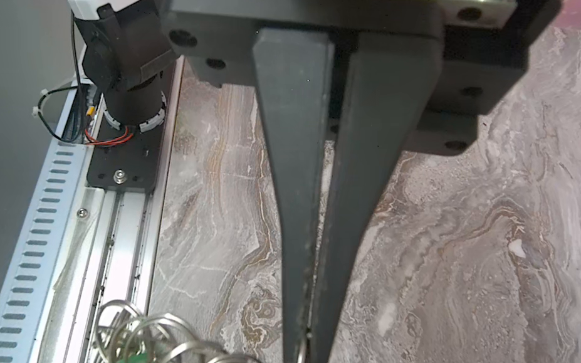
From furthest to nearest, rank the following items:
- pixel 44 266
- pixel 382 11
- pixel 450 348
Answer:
pixel 450 348 > pixel 44 266 > pixel 382 11

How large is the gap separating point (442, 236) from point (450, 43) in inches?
15.16

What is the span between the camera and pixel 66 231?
0.40 m

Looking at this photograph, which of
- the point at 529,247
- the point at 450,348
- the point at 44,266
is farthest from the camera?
the point at 529,247

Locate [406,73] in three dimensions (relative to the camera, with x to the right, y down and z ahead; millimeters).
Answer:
(27, -24, 101)

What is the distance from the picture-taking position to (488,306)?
1.452ft

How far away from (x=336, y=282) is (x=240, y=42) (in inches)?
2.49

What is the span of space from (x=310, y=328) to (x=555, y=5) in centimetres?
9.6

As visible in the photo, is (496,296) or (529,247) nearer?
(496,296)

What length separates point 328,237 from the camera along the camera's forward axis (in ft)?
0.34

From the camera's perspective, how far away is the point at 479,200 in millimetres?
508

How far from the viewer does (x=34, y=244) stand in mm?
389

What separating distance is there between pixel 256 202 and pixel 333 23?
14.22 inches

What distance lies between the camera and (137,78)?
39.0cm

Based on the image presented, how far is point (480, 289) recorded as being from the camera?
450 millimetres

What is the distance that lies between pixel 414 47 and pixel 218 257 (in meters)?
0.35

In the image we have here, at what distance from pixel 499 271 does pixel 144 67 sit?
0.41m

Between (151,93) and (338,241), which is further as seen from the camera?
(151,93)

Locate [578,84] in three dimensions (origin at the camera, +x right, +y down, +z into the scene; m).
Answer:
(0.422, -0.135, 0.651)

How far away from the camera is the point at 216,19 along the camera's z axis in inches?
4.13

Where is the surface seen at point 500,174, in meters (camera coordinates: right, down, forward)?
(0.254, -0.008, 0.535)

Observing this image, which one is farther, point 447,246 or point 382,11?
point 447,246

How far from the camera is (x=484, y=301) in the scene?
44.4 cm
